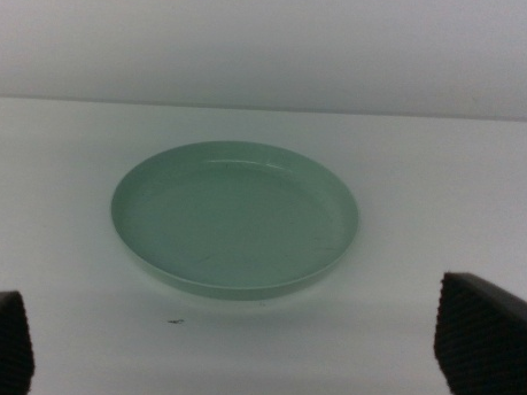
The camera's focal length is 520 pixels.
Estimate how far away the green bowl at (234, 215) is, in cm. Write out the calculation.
Actual span ≈ 18.9 cm
Opposite edges: (113, 220), (357, 220)
Span in pixels = 357 - 113 = 244 px
Distance = focal length · actual span / span in pixels = 520 · 18.9 / 244 = 40.3 cm
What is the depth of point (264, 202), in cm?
43.2
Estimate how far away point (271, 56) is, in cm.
59.5
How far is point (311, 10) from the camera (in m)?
0.566
